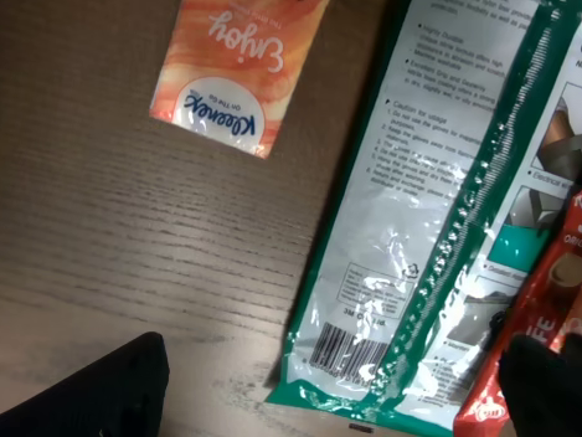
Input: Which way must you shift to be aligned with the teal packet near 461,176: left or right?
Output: right
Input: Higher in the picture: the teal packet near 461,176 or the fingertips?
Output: the teal packet near 461,176
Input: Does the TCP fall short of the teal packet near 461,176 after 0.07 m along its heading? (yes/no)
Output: yes
